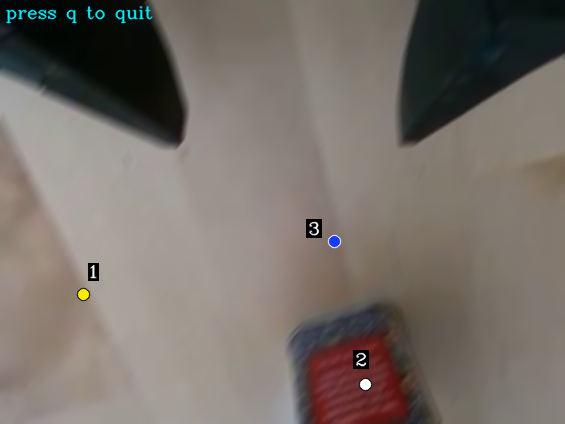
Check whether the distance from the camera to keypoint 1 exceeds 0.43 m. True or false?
False.
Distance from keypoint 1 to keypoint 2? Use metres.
0.106 m.
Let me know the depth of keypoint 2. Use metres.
0.146 m.
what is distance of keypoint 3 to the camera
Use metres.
0.167 m.
